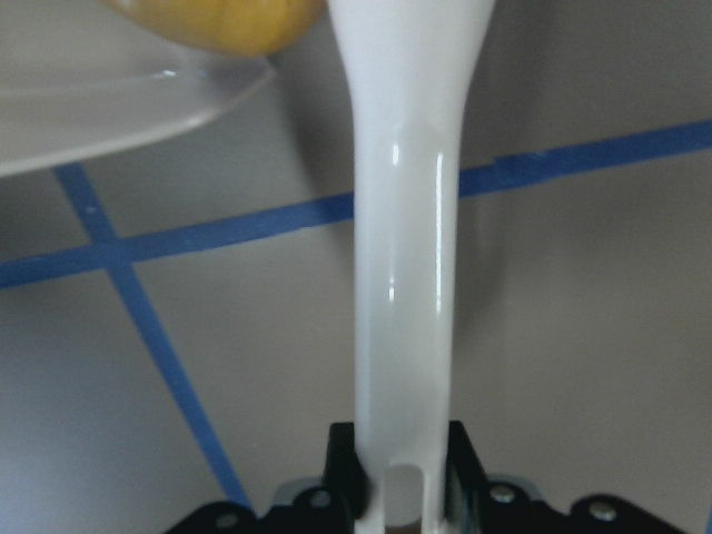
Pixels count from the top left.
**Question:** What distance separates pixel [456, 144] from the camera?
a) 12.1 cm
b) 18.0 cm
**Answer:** a) 12.1 cm

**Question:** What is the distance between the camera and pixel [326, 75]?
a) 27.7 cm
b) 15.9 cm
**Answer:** b) 15.9 cm

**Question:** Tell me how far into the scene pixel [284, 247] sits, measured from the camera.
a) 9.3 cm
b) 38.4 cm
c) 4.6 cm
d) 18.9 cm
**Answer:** d) 18.9 cm

